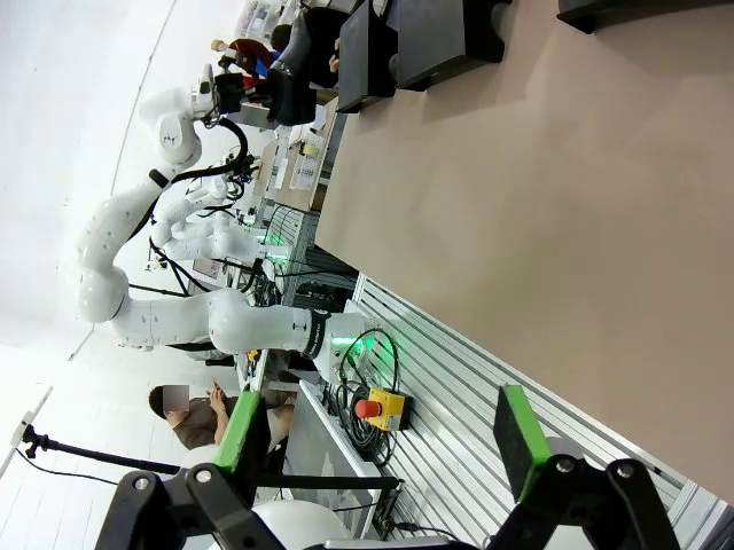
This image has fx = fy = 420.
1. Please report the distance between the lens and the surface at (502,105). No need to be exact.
0.5 m.
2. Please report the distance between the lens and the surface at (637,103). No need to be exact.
0.3 m.
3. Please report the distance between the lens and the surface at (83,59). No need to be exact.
3.8 m.
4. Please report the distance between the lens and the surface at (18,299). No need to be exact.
3.9 m.
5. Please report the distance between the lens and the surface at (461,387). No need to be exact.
0.7 m.
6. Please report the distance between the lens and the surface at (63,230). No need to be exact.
4.0 m.
